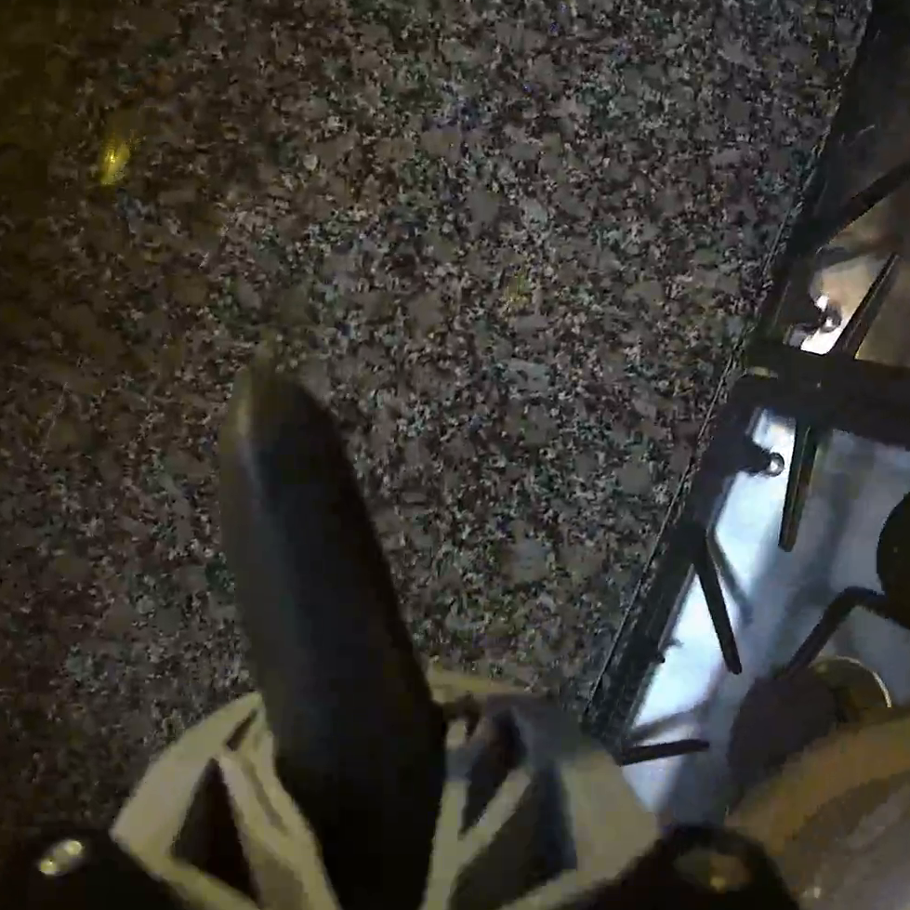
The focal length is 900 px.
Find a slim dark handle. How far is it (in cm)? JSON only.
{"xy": [361, 737], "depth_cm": 9.9}
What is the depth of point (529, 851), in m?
0.092
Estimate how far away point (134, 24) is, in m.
0.475
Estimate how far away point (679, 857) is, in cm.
7.7
